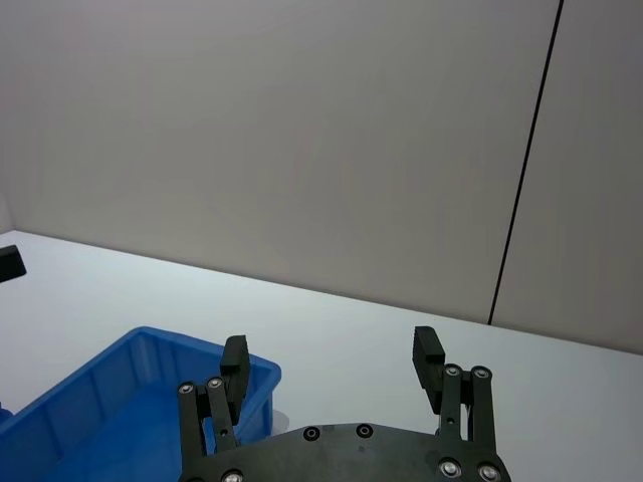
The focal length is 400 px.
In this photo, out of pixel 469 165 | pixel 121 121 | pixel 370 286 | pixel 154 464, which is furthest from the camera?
pixel 121 121

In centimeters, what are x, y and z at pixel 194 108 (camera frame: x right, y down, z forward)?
(-19.2, -20.4, 60.6)

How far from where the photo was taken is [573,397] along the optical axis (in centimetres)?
44.1

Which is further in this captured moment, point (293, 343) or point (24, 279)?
point (24, 279)

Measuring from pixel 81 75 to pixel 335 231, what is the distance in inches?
19.49

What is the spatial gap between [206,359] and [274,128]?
336mm

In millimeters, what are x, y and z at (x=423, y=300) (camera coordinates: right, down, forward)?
(155, 89, 592)

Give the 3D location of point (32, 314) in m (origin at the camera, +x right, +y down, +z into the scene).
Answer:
(-0.414, 0.106, 0.566)

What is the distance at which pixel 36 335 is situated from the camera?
1.718ft

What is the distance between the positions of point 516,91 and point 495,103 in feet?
0.081

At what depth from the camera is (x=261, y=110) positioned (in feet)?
1.865

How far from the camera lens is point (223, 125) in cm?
59.9

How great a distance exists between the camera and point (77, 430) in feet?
1.201

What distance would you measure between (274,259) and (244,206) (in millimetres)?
100

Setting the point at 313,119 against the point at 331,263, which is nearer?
the point at 313,119

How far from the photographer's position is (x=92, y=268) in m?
0.687

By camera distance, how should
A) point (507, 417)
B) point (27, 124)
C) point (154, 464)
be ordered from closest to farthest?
point (154, 464) < point (507, 417) < point (27, 124)

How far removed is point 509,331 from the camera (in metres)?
0.542

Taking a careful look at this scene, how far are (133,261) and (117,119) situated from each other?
24.8 centimetres

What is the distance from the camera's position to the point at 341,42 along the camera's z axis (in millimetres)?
498

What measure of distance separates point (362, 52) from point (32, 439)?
0.525 meters

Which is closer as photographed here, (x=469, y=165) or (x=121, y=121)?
(x=469, y=165)

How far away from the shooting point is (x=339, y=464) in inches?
3.75
